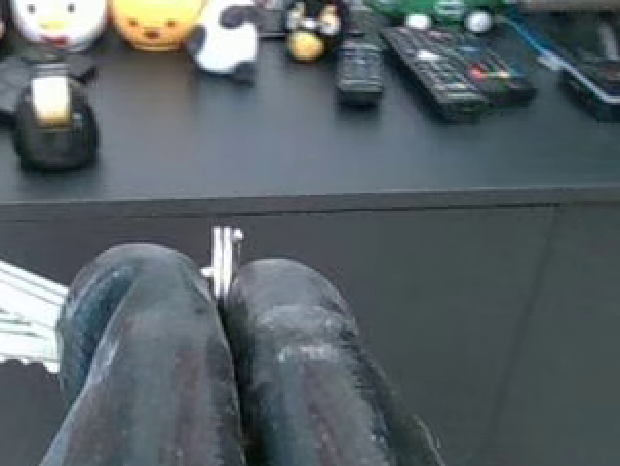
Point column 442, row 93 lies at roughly 788 millimeters from the camera.
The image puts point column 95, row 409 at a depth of 62 millimeters.
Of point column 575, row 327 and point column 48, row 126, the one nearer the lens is point column 48, row 126.
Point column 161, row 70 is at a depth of 854 millimeters.
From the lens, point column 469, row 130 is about 768 millimeters away.
